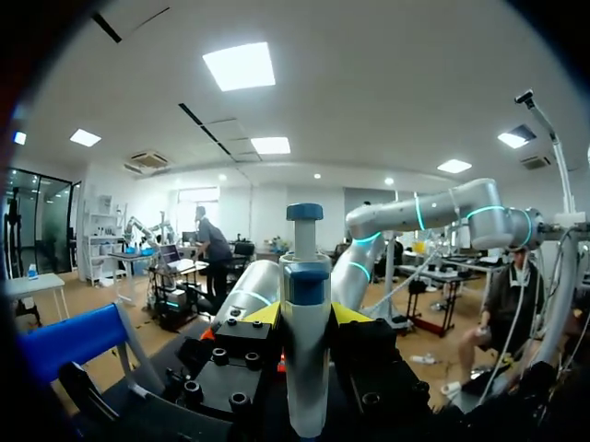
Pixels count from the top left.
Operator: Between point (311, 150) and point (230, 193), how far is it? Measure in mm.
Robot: 3058
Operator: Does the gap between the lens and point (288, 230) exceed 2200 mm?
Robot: yes
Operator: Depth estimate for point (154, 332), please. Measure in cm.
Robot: 148.3
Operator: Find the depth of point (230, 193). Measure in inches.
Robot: 210.6
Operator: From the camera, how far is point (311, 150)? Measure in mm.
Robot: 3318
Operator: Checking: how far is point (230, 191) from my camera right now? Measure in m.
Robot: 5.350
